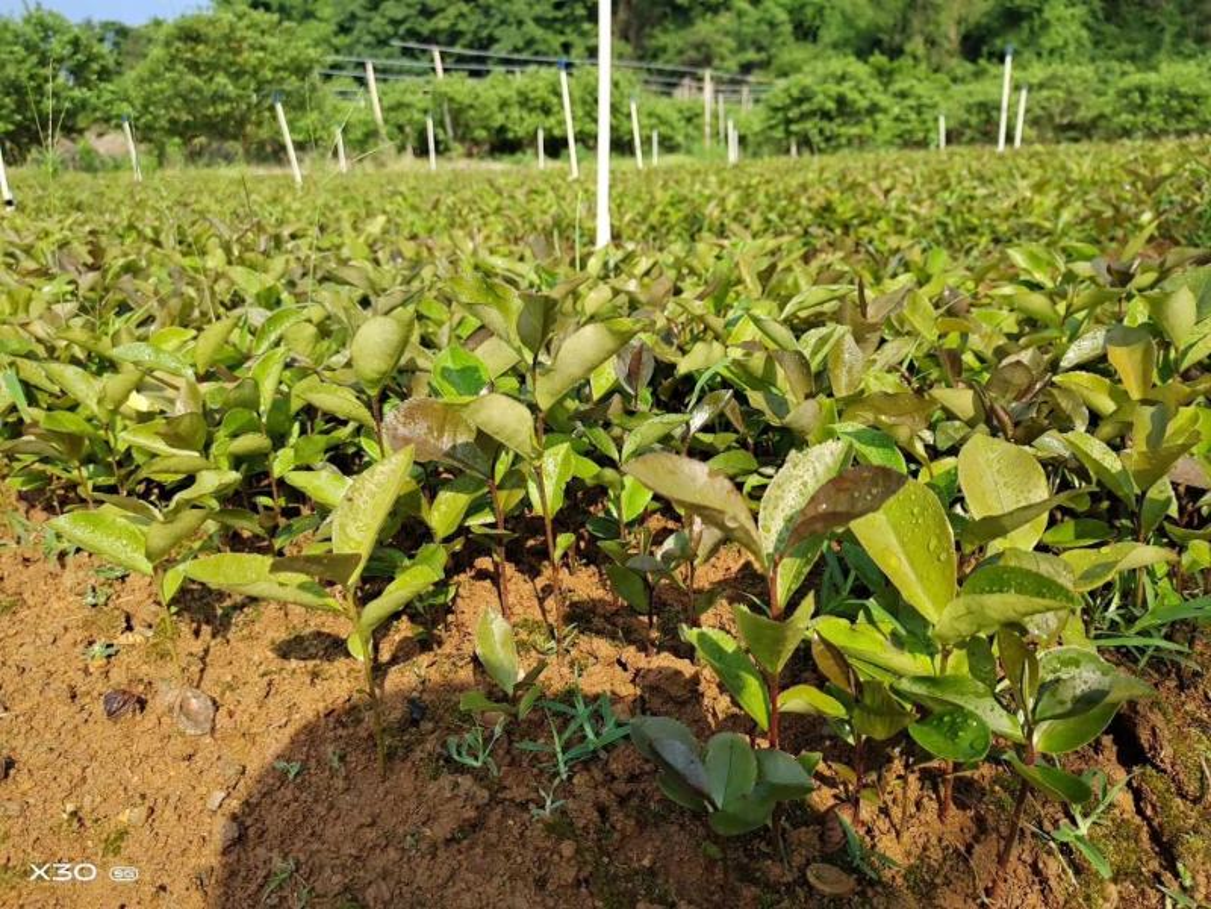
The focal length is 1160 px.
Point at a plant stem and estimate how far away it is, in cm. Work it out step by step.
Pixel: (550, 529)
Edges: (541, 414), (559, 635)
Apparent span = √((559 - 541)² + (635 - 414)²) = 222 px
Physical span ≈ 12.0 cm
Distance from the camera = focal length · physical span / apparent span = 1160 · 12.0 / 222 = 62.7 cm
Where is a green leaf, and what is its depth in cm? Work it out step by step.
Pixel: (258, 581)
Edges: (185, 562), (338, 603)
Apparent span = √((338 - 185)² + (603 - 562)²) = 158 px
Physical span ≈ 7.0 cm
Distance from the camera = focal length · physical span / apparent span = 1160 · 7.0 / 158 = 51.4 cm
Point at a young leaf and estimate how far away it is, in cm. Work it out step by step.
Pixel: (913, 547)
Edges: (892, 496), (940, 615)
Apparent span = √((940 - 892)² + (615 - 496)²) = 128 px
Physical span ≈ 5.1 cm
Distance from the camera = focal length · physical span / apparent span = 1160 · 5.1 / 128 = 46.2 cm
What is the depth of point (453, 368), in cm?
63.9
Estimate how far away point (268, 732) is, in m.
0.606
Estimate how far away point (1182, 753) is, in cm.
54.8
